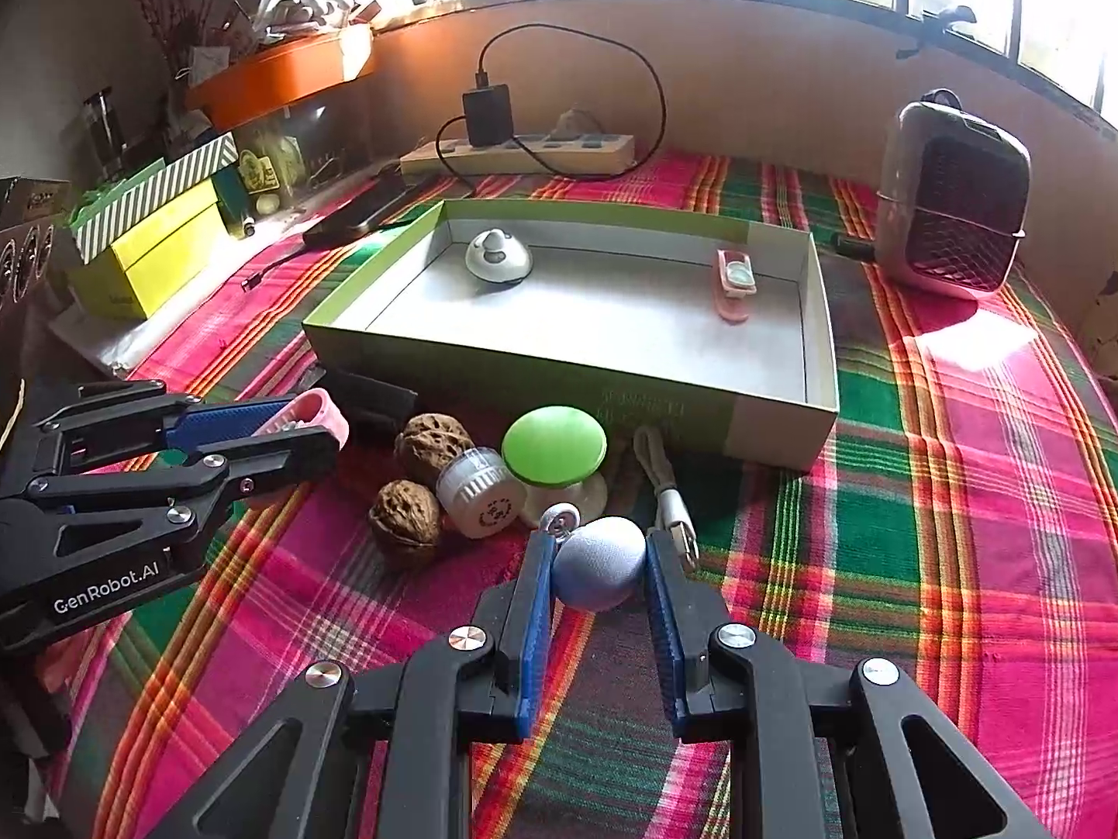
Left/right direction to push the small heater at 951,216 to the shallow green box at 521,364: left.
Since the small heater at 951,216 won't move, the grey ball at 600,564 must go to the right in the image to meet it.
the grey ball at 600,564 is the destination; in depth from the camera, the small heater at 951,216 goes closer
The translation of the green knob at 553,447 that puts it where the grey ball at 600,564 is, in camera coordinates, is 1 cm to the right, 2 cm down and 4 cm back.
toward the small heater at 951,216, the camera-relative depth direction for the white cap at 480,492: farther
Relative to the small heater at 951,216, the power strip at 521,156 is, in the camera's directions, 30 cm to the left, 14 cm up and 20 cm forward.
